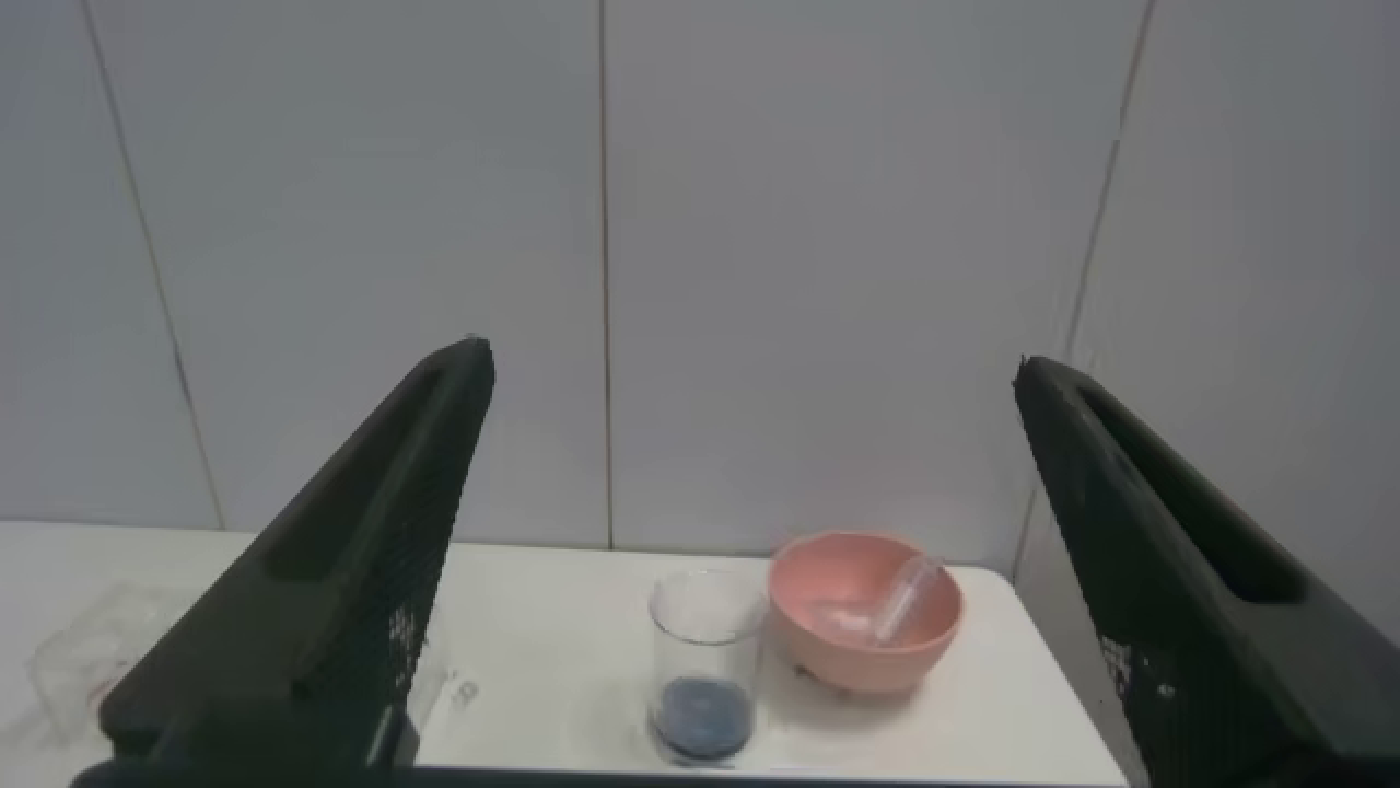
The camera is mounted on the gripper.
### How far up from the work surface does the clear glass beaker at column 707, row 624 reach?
It's 10.5 centimetres tall.

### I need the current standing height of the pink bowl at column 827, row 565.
It stands 7.5 centimetres high.

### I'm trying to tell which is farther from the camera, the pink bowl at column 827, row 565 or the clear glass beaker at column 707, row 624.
It would be the pink bowl.

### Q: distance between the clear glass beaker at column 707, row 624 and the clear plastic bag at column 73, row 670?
I'd say 50.5 centimetres.

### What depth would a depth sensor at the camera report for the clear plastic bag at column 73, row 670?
It's 55.7 centimetres away.

